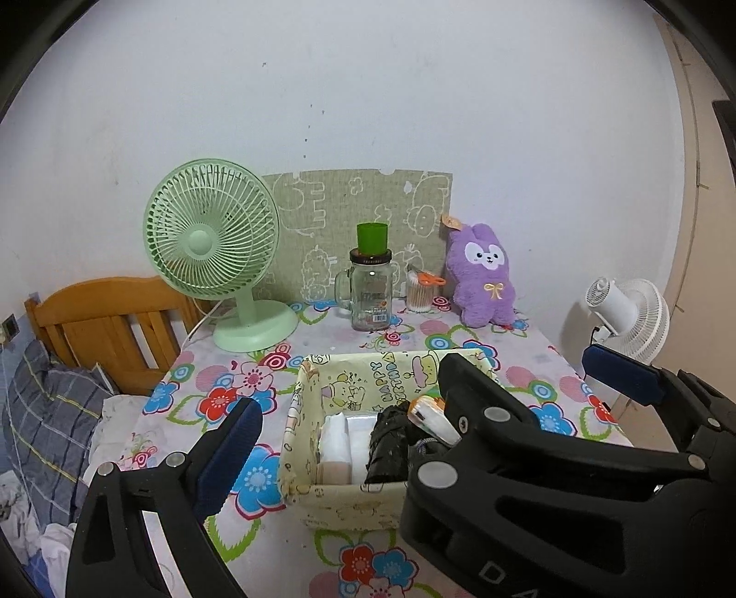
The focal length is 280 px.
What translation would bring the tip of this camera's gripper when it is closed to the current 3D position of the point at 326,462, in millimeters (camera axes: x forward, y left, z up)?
(109, 41, -98)

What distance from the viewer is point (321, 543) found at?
198 mm

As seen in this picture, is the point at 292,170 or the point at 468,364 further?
the point at 292,170

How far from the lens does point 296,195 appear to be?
0.518 metres

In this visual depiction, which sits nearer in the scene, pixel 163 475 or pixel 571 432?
pixel 163 475

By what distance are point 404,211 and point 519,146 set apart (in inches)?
12.80

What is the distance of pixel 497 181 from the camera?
53.3cm

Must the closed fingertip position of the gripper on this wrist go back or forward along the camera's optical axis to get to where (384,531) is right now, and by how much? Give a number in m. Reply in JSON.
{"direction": "forward", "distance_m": 0.081}

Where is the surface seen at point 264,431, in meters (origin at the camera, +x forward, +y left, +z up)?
(0.315, 0.133, -0.136)

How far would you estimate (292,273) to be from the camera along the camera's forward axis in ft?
1.964

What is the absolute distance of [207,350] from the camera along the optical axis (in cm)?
45.9

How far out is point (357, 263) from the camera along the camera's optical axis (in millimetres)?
460

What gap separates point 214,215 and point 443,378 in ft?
1.126

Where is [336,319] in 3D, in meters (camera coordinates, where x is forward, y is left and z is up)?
(0.557, 0.069, 0.003)

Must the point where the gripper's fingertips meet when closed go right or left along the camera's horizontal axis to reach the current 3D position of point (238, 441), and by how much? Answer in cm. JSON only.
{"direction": "left", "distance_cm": 4.9}

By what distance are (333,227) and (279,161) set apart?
182 mm

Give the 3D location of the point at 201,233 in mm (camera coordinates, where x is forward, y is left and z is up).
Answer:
(309, 221, 115)

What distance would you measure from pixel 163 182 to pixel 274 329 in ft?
1.050

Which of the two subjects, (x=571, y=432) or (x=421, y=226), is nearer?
(x=571, y=432)

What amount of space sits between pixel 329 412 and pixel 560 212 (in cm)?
71.5

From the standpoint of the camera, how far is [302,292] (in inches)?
24.52

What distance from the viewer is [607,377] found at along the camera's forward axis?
0.113 metres

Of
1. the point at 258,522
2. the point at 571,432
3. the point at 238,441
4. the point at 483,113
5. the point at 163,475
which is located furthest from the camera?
the point at 483,113

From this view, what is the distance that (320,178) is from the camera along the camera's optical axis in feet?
1.661

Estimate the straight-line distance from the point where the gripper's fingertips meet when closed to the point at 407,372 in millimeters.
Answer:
175

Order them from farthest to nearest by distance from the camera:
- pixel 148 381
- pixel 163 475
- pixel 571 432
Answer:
pixel 148 381
pixel 571 432
pixel 163 475

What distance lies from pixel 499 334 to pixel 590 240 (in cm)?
48.6
